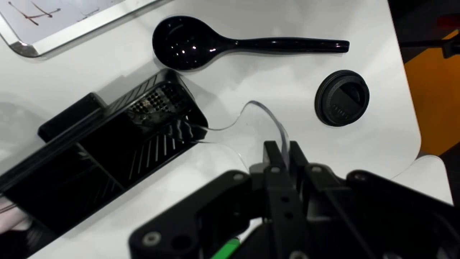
Prompt: Would nudging the black ladle rightward in the camera's view give it more room from the black lid?
Response: No.

Prompt: If the image were mirrored left-to-right, which side would the black lid be on relative to the black ladle, right or left?
Response: Left.

Prompt: If your eyes travel down the frame, which of the black ladle or the black lid is the final one they meet?
Response: The black lid.

Prompt: Scanning the photo bottom row first and moving up, which gets encountered earlier, the black lid or the black ladle?
Response: The black lid.

